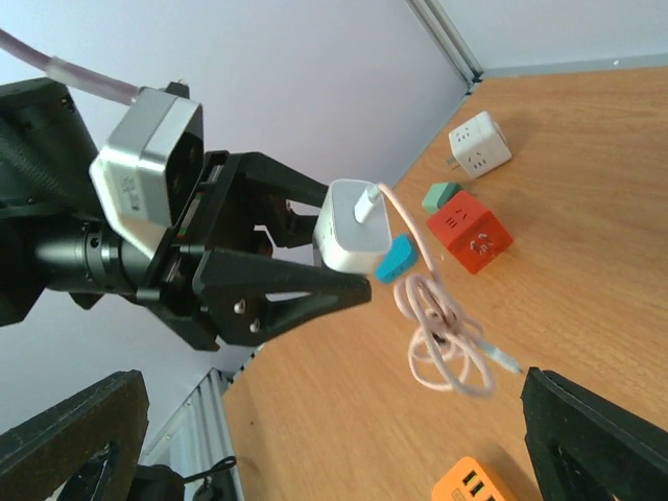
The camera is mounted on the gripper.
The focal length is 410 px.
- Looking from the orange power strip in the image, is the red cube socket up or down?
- up
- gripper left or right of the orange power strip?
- left
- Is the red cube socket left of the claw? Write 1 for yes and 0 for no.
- 0
